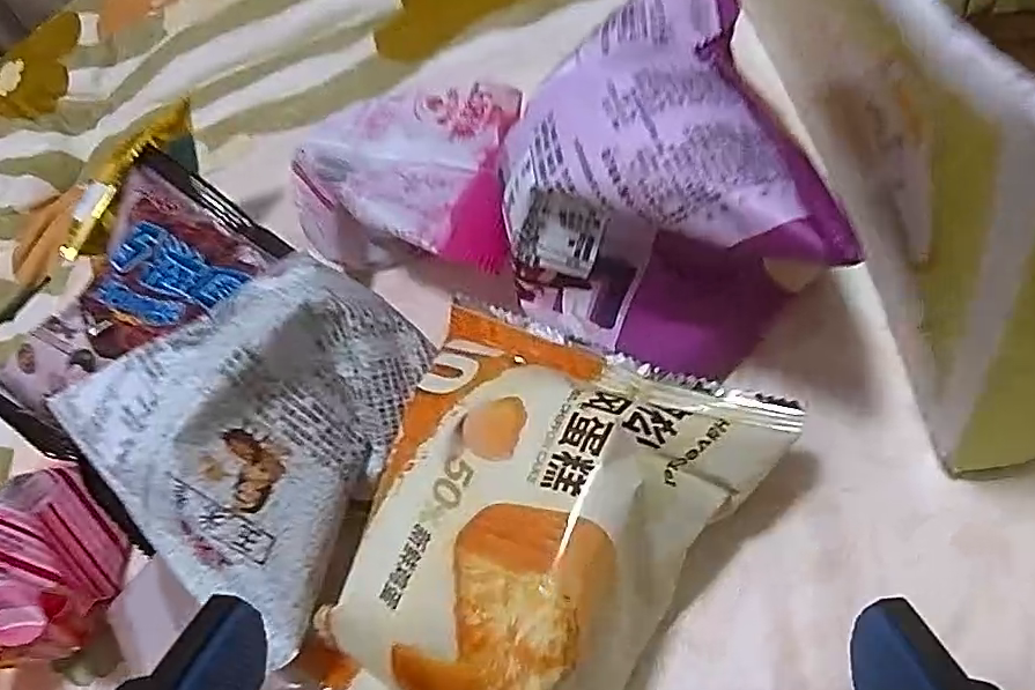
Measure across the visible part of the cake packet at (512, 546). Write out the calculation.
True size ≈ 7.6 cm
Endpoints: (378, 487), (666, 613)
Apparent size = √((666 − 378)² + (613 − 487)²) = 314 px
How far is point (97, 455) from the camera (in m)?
0.18
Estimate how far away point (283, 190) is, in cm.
32.2
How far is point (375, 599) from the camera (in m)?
0.15
